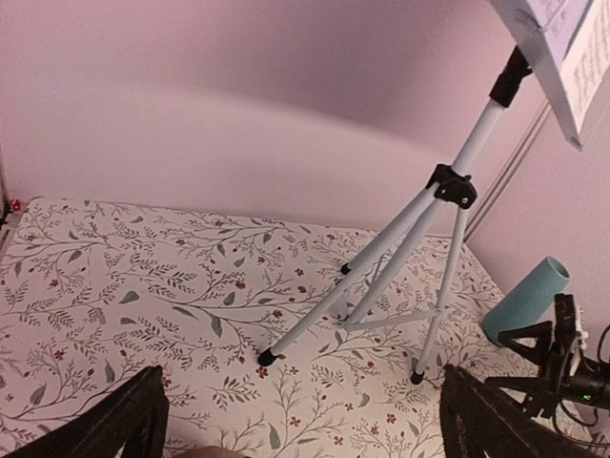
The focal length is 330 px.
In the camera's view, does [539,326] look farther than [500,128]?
No

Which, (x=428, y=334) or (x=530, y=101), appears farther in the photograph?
(x=530, y=101)

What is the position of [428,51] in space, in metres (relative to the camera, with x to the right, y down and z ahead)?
(0.236, -0.324, 0.517)

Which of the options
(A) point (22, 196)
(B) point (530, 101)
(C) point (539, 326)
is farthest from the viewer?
(B) point (530, 101)

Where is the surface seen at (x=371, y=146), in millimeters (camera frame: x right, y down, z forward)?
(139, -157, 629)

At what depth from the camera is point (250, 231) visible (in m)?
0.614

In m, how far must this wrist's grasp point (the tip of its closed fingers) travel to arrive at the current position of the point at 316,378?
0.363

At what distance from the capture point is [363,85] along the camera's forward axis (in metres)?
0.535

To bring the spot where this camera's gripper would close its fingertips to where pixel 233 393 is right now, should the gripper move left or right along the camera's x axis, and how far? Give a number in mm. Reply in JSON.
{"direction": "left", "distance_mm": 86}

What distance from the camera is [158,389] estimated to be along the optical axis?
8.8 centimetres

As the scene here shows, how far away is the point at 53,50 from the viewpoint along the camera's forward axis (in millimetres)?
330

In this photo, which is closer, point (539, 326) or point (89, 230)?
point (539, 326)

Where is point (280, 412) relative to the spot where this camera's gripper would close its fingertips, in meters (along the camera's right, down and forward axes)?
(-0.027, 0.183, 0.267)

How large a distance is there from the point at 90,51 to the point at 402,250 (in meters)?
0.515

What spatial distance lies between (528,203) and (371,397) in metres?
0.714

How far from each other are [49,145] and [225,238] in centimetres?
35.9

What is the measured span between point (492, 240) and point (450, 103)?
0.479 metres

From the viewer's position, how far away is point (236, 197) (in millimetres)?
615

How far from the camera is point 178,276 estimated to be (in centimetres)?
46.9

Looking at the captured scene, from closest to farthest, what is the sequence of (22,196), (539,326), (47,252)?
(539,326)
(47,252)
(22,196)

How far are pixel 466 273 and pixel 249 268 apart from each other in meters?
0.585

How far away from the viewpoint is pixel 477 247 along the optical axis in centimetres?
91.3

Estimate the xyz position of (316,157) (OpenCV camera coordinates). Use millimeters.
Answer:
(28, -127, 608)

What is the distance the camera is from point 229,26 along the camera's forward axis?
40.6cm

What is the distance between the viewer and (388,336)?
0.525 meters

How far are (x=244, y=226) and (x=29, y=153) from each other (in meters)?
0.429

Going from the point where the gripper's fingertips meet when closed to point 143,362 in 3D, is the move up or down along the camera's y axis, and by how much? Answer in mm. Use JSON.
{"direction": "down", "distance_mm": 117}
